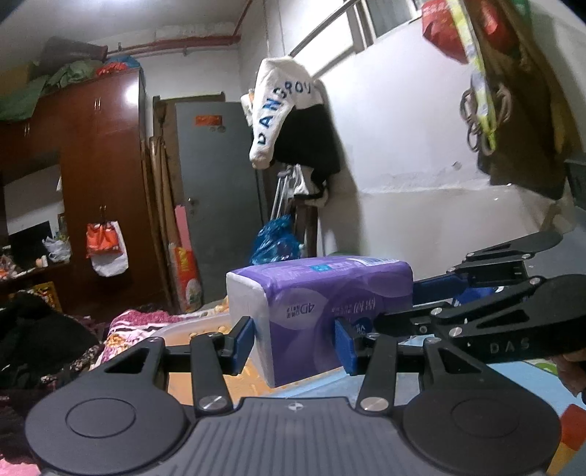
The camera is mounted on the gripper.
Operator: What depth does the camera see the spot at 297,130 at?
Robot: About 120 cm.
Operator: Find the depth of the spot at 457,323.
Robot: About 12 cm.
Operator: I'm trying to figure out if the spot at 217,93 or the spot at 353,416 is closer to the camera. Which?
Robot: The spot at 353,416.
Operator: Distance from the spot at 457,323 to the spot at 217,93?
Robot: About 311 cm.
